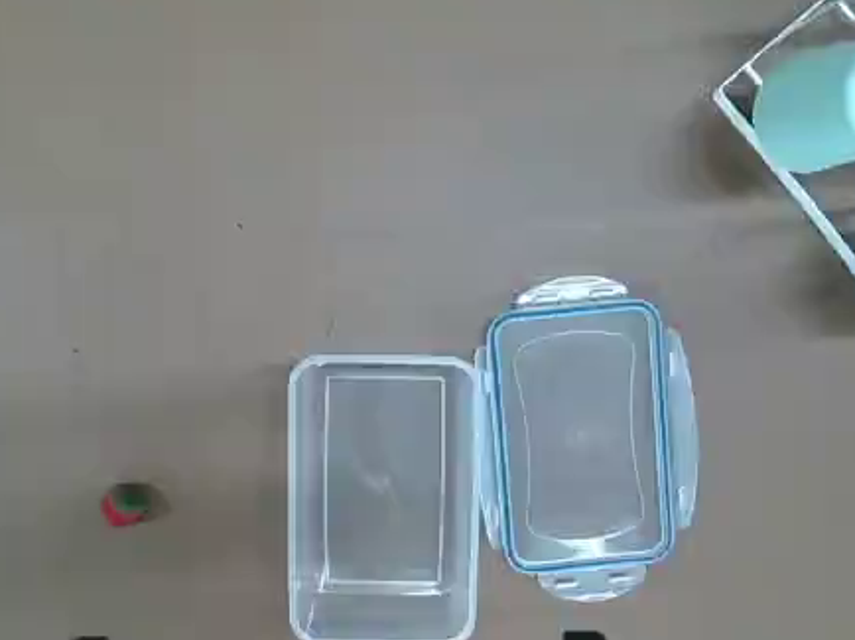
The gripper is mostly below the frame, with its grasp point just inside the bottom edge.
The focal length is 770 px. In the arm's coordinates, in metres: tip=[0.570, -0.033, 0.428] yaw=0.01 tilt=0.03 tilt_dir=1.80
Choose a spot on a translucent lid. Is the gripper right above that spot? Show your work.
Translucent lid: at (578, 369)
Spot straight below the gripper: (381, 396)
Offset right in the image ≈ 0.148 m
Offset up in the image ≈ 0.021 m
Image right, in the arm's axes = (cos(yaw), sin(yaw)) = (cos(0.01), sin(0.01)) = (1.000, 0.010)
Image up, in the arm's axes = (-sin(yaw), cos(yaw)) = (-0.010, 1.000)
Move = offset right · image right + offset up · image up = 0.148 · (1.000, 0.010) + 0.021 · (-0.010, 1.000) = (0.148, 0.022) m
Target = tip + move = (0.570, -0.033) + (0.148, 0.022) = (0.718, -0.011) m
Distance to move = √(0.148² + 0.022²) = 0.150 m
Lined up (within 0.02 m)? 0.150 ≥ 0.02, so no
